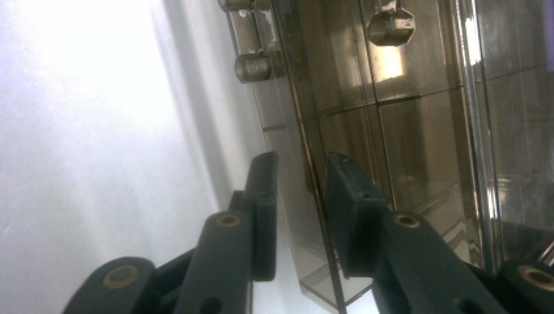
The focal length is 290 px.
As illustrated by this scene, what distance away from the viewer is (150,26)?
136 millimetres

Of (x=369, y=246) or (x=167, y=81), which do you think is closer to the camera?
(x=369, y=246)

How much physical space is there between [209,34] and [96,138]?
7.6 cm

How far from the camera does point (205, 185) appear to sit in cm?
15.1

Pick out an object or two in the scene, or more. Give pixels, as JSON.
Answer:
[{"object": "box", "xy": [407, 131]}]

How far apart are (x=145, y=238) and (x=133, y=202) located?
0.02 m

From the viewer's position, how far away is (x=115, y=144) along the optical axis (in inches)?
5.12

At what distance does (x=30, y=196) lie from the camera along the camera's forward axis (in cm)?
11.5

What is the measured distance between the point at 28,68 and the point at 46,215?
6.0 centimetres

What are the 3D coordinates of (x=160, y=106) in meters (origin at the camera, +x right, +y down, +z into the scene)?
(-0.057, -0.025, 0.139)

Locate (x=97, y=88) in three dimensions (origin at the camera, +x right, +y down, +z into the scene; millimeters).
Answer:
(-80, -31, 126)

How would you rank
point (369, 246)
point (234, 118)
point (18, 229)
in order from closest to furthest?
point (369, 246) → point (18, 229) → point (234, 118)

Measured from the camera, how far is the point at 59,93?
119 millimetres

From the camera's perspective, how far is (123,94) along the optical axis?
131mm

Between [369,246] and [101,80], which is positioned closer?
[369,246]

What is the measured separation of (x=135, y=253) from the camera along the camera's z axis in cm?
13.5

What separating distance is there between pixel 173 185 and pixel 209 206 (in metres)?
0.02

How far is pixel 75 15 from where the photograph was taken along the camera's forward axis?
0.12m
